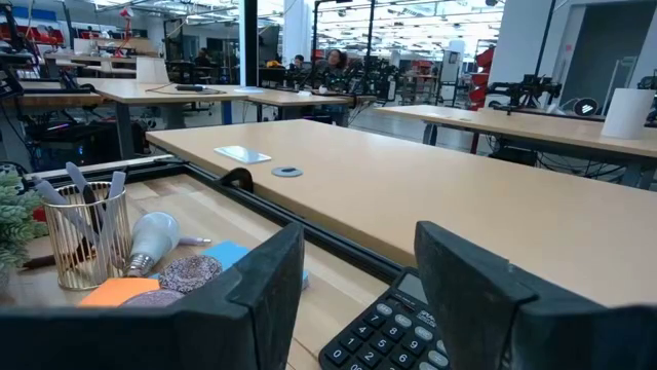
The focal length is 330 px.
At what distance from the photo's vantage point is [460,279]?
77 millimetres

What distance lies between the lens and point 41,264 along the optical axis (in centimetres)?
40.3

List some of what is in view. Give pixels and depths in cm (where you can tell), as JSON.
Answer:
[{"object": "lightbulb", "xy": [150, 242], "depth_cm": 41.4}, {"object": "gold wire pen holder", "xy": [87, 235]}]

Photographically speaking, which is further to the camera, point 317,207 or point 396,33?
point 396,33

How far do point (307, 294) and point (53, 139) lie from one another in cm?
254.3

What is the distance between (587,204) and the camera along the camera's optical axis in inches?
28.36

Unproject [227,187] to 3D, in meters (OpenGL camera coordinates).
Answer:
(-0.196, -0.004, -0.655)

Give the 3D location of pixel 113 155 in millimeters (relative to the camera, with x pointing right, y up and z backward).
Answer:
(-1615, 225, -2503)

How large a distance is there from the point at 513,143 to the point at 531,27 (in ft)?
7.596

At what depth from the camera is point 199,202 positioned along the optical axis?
615mm

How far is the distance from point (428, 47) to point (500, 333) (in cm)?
507.2

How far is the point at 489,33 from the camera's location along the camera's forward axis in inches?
169.31

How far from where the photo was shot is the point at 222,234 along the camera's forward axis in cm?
50.8

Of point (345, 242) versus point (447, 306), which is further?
point (345, 242)

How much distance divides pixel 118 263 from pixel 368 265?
30.9 cm

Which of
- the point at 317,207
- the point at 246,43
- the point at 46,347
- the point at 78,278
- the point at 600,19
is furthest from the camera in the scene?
the point at 600,19

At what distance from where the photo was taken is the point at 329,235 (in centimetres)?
50.2

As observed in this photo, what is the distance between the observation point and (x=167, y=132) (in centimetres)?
115.5
